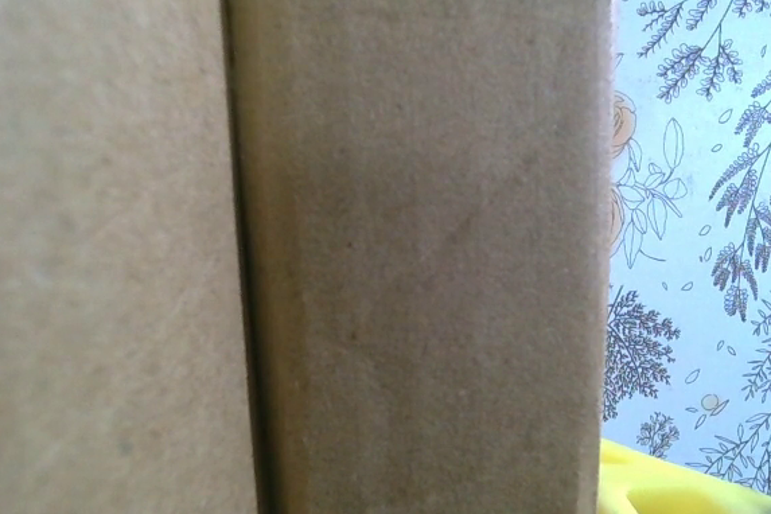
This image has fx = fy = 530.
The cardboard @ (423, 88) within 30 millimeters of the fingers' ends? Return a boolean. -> false
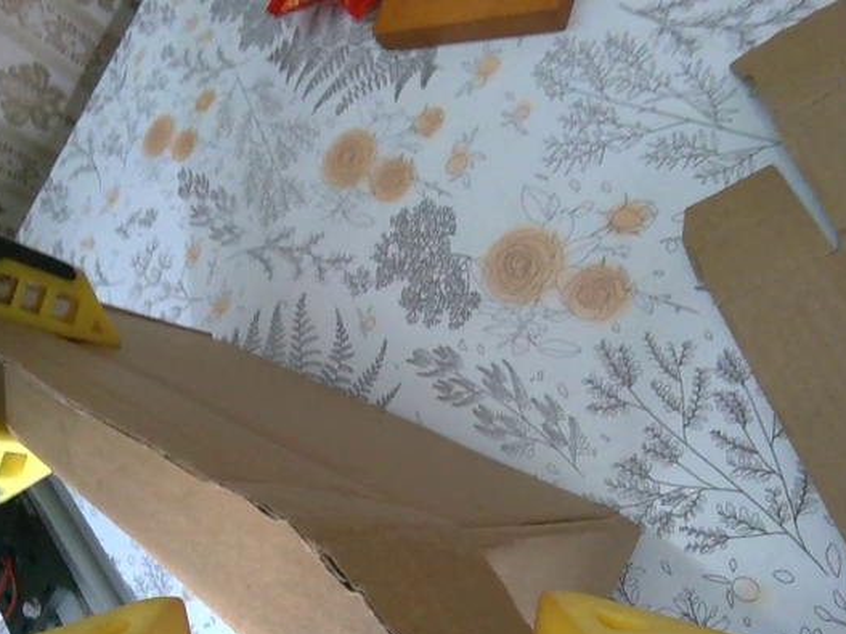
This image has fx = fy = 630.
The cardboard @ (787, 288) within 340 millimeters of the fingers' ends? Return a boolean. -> true
